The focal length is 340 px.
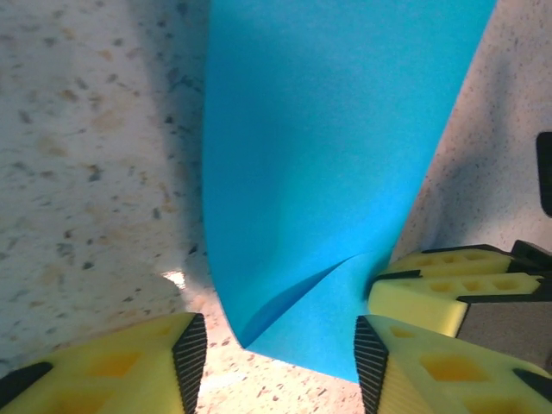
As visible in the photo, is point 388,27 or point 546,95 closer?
point 388,27

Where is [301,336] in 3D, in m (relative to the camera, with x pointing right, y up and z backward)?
(0.010, -0.052, -0.134)

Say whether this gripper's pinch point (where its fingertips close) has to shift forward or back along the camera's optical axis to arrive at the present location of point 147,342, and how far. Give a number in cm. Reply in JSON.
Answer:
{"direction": "back", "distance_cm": 2.1}

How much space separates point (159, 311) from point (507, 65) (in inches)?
8.46

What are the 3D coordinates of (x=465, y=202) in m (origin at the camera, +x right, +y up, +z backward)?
(0.115, 0.003, -0.203)

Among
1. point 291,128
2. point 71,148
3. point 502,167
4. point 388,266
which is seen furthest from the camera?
point 502,167

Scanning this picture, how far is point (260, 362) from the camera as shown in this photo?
0.13 m

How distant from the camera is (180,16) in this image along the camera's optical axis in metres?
0.07

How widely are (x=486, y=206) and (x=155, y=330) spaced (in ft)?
0.76

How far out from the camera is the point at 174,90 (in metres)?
0.08

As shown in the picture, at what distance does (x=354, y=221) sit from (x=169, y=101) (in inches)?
3.22

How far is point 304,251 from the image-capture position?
11.8 centimetres

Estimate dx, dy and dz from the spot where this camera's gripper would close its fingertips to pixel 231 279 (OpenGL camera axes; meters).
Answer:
(-0.015, 0.012, -0.009)

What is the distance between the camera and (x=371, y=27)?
0.10 metres

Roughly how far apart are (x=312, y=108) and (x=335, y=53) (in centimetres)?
1.7

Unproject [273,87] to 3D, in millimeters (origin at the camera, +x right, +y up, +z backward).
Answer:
(-1, 32, -91)

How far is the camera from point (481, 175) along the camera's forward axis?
0.681 ft

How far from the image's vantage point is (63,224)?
0.07 meters

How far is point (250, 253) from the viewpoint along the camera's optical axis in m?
0.10

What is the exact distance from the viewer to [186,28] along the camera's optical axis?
0.07 metres

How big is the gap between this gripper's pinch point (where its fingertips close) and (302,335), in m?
0.04

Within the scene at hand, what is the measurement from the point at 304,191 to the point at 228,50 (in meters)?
0.05

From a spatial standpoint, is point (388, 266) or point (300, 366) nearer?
point (300, 366)

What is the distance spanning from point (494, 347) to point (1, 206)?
0.505ft

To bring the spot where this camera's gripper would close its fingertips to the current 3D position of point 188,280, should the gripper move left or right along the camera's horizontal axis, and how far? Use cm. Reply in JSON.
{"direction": "left", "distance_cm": 2.6}

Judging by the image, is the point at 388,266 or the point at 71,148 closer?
the point at 71,148

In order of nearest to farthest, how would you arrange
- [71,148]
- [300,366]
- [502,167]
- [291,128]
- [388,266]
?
[71,148] < [291,128] < [300,366] < [388,266] < [502,167]
